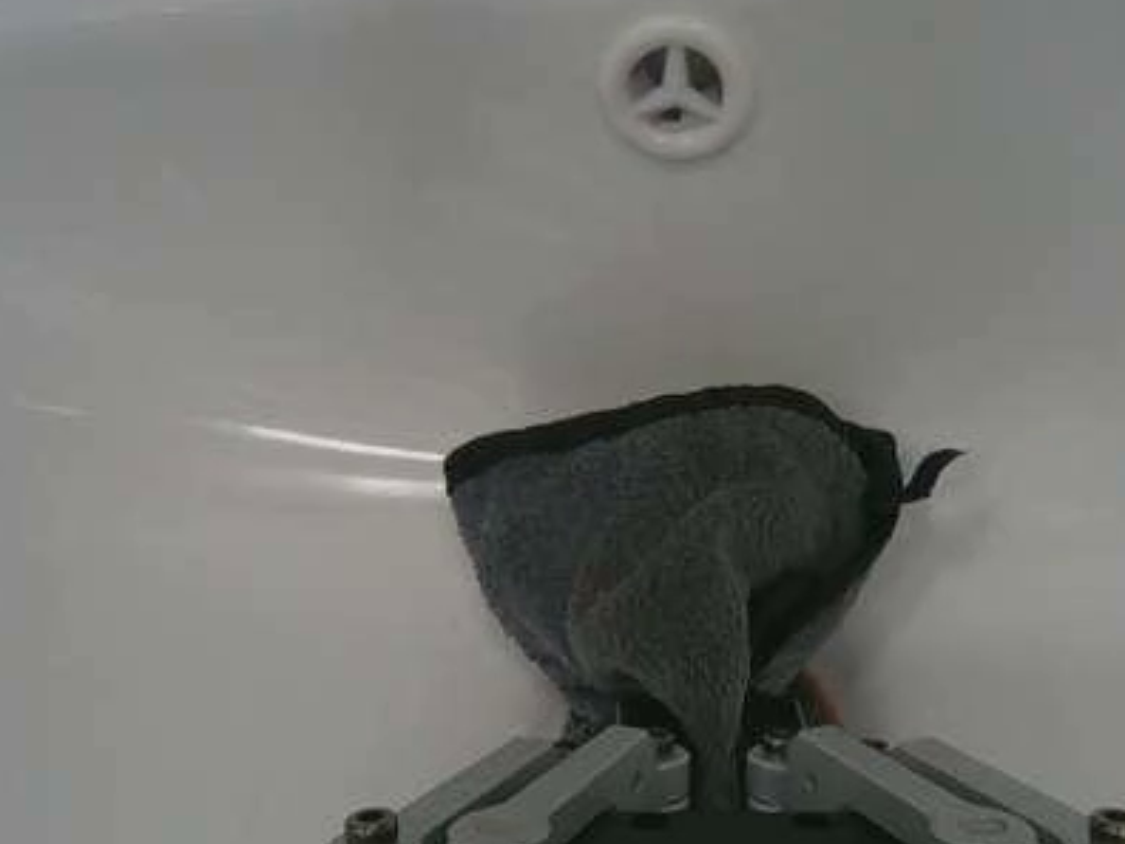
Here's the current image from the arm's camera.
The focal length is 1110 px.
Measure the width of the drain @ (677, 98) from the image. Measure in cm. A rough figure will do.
3 centimetres

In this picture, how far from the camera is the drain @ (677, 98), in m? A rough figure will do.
0.20 metres

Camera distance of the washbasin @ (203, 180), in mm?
229 millimetres

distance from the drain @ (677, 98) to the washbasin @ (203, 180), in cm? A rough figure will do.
10 centimetres

